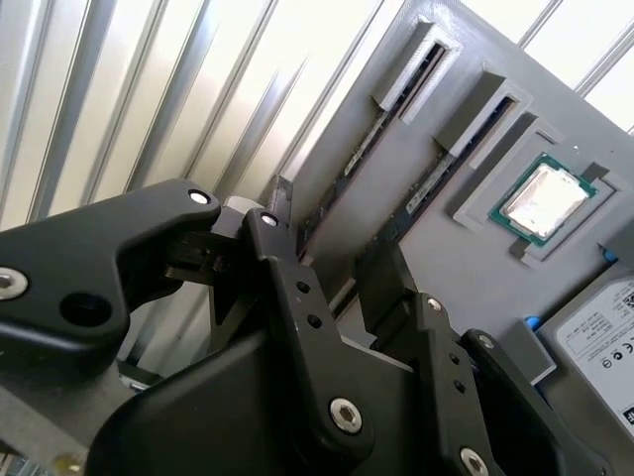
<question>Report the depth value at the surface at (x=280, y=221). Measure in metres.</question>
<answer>0.118 metres</answer>
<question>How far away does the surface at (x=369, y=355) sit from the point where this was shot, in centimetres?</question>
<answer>8.9 centimetres</answer>
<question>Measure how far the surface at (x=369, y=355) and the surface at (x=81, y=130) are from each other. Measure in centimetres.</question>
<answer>18.0 centimetres</answer>
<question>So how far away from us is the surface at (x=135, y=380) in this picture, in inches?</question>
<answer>10.2 inches</answer>
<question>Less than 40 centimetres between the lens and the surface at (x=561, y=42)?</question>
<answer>yes</answer>
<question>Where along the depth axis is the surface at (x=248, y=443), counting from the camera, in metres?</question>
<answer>0.058 metres</answer>
